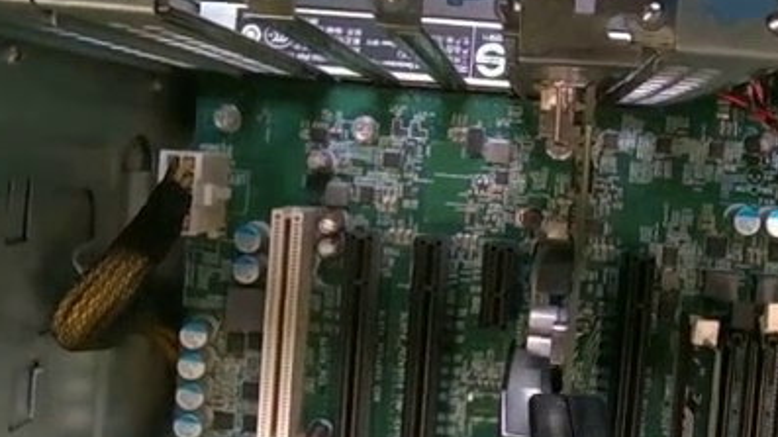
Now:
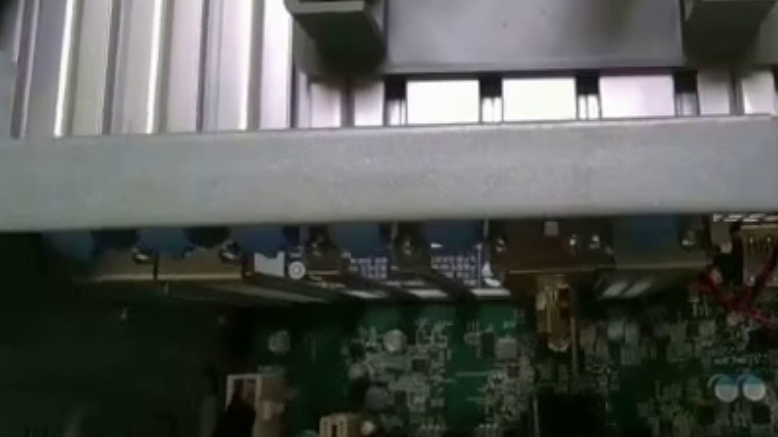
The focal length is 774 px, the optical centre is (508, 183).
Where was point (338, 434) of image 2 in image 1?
[291, 229]
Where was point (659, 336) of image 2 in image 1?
[677, 153]
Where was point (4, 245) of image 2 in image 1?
out of view
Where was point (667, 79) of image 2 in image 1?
out of view
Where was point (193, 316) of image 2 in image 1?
[116, 74]
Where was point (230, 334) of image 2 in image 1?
[167, 102]
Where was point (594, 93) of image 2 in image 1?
out of view
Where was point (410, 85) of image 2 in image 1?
out of view
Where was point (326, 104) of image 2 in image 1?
out of view
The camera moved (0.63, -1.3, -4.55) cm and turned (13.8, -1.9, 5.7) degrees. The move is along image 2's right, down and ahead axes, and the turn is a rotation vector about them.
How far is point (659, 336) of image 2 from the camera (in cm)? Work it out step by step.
Same point in image 1: (677, 153)
Lens distortion: small
Corrected for the turn = (677, 153) rotated by (-13.8, 1.9, -5.7) degrees = (713, 323)
Parallax in x = 713 - 659 = 54 px
Pixels from centre = 713 - 508 = 205 px
Depth = (focal length · move right - pixels from centre · move ahead) / parallax = (774 · 0.63 - 205 · (-4.55)) / 54 = (487.62 - (-932.75)) / 54 = 1420.37 / 54 = 26.3 cm
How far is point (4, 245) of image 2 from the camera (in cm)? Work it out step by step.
Same point in image 1: out of view, so can't triangulate
Depth ≈ 16.2 cm
